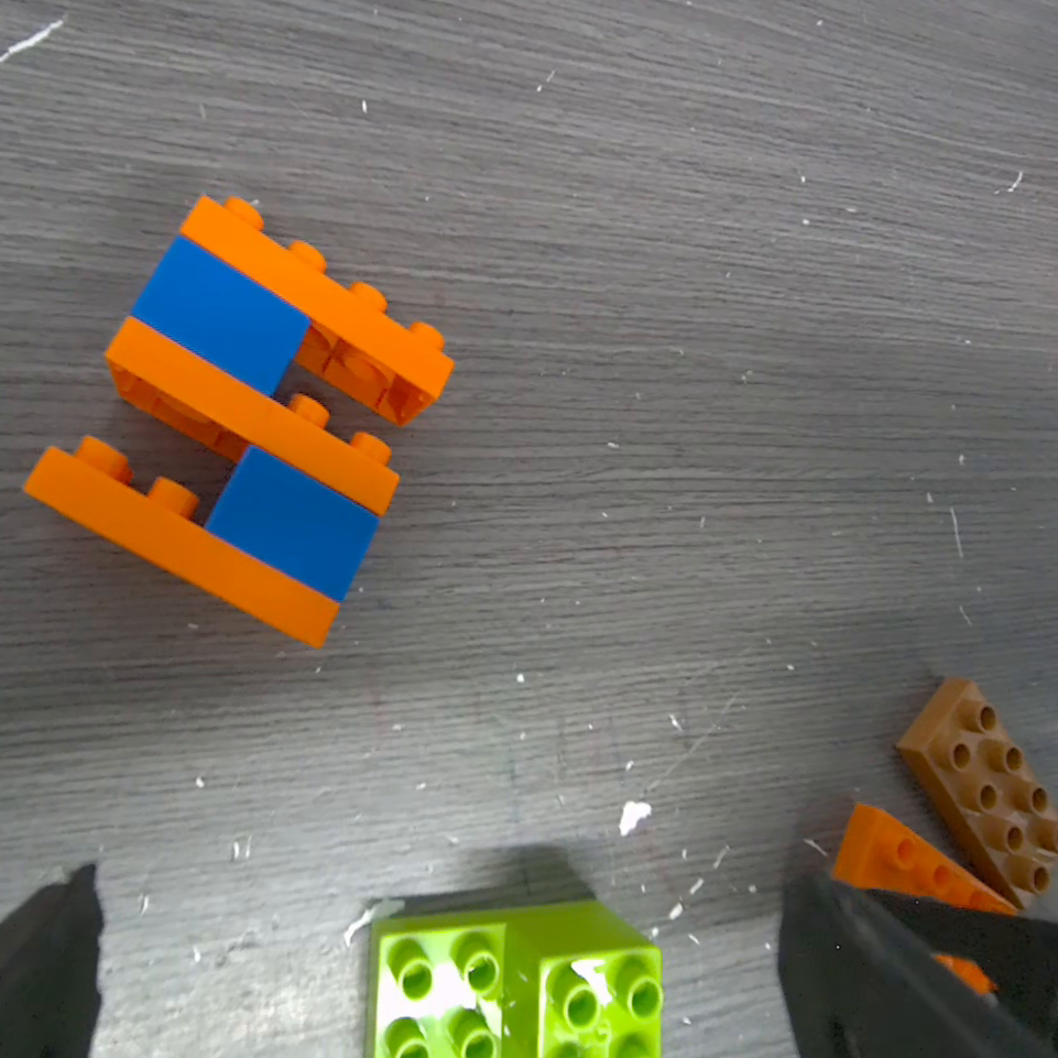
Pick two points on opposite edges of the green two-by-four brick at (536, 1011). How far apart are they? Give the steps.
Real size ≈ 6.6 cm
Opposite edges: (369, 1011), (661, 1011)
Size in the image = 661 - 369 = 292 px
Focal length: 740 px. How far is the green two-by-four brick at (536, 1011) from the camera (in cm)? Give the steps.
Depth = focal length · real size / size in the image = 740 · 6.6 / 292 = 16.7 cm
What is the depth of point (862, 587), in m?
0.242
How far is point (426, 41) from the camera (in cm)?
21.1
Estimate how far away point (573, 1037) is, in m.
0.164
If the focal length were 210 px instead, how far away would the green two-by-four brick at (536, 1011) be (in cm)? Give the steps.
Depth = focal length · real size / size in the image = 210 · 6.6 / 292 = 4.7 cm
